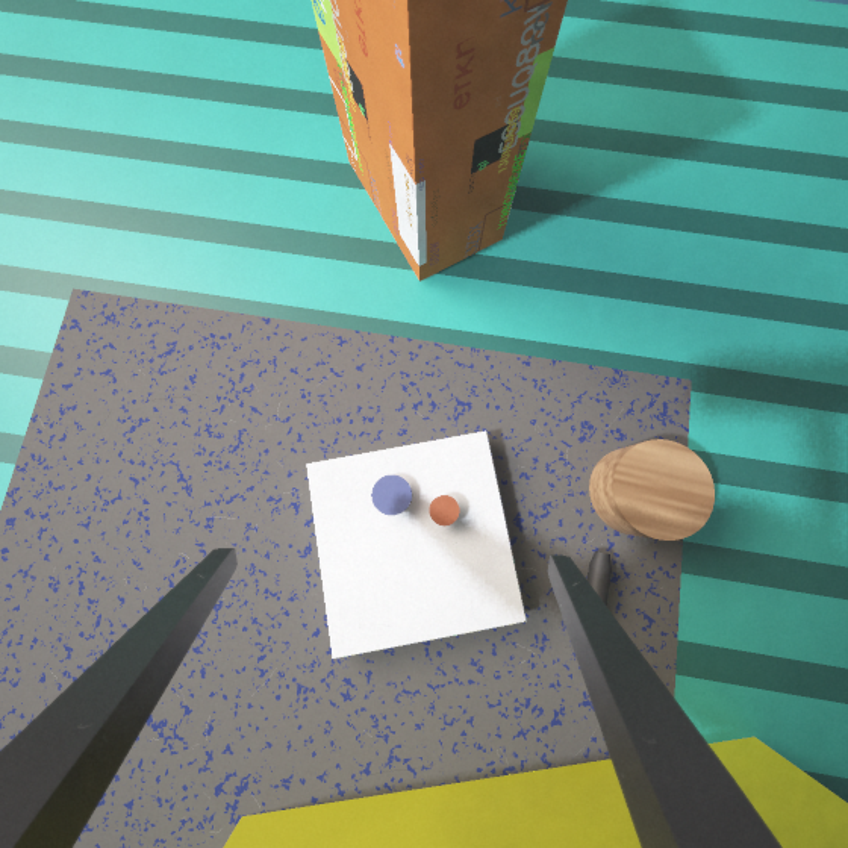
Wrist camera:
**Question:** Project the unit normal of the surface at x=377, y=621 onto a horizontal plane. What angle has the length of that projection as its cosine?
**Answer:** 90 degrees.

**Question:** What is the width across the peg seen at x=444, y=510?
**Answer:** 14 millimetres.

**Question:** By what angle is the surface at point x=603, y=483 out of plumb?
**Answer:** 0 degrees.

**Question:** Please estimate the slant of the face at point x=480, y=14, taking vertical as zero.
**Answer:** 0 degrees.

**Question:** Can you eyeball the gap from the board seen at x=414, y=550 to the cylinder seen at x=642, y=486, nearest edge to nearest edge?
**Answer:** 47 millimetres.

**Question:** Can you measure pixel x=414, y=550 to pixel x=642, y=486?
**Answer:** 107 millimetres.

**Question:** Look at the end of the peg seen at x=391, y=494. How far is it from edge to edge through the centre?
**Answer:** 19 millimetres.

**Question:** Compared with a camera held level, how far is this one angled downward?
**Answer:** 80 degrees.

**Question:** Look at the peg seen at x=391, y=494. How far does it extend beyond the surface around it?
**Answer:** 7 millimetres.

